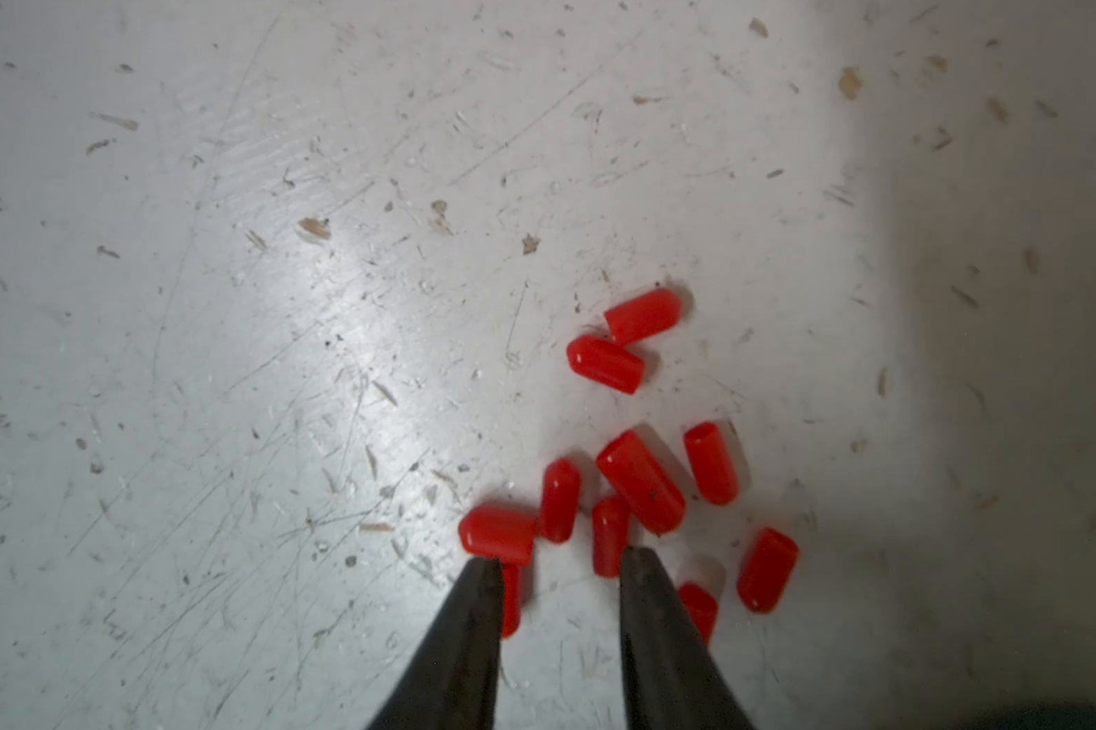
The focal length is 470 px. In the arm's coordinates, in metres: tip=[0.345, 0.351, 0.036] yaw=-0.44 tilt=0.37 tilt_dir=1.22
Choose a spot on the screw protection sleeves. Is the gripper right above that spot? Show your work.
Screw protection sleeves: at (642, 479)
Spot straight below the gripper: (553, 526)
Offset right in the picture: about 0.021 m
Offset up in the picture: about 0.014 m
Picture right, in the arm's axes = (cos(yaw), sin(yaw)) = (cos(-0.44), sin(-0.44)) = (0.905, -0.426)
Picture up, in the arm's axes = (-sin(yaw), cos(yaw)) = (0.426, 0.905)
Move = offset right * picture right + offset up * picture up = 0.021 * (0.905, -0.426) + 0.014 * (0.426, 0.905) = (0.025, 0.004) m
New position = tip + move = (0.345, 0.351) + (0.025, 0.004) = (0.370, 0.355) m
Length of the move = sqrt(0.025^2 + 0.004^2) = 0.025 m
Lined up (within 0.02 m)? 0.025 >= 0.02, so no
